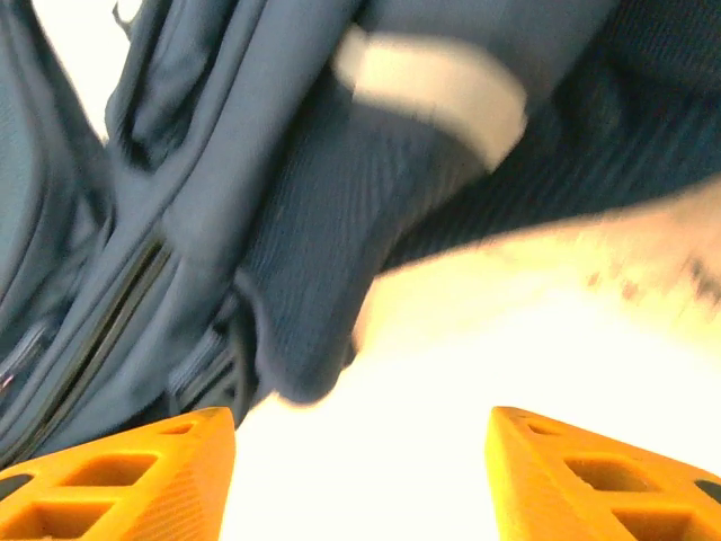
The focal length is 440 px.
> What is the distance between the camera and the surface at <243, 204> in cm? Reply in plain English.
I'd say 11.4 centimeters.
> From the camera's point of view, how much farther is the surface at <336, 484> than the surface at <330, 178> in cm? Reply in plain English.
9.3 centimeters more distance.
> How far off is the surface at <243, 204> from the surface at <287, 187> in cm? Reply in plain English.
Straight line: 1.3 centimeters.
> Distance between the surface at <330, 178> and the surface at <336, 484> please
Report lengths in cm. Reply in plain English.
About 14.7 centimeters apart.
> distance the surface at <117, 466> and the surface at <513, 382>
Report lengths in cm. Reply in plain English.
~11.1 centimeters
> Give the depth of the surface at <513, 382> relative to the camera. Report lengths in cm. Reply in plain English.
About 13.9 centimeters from the camera.
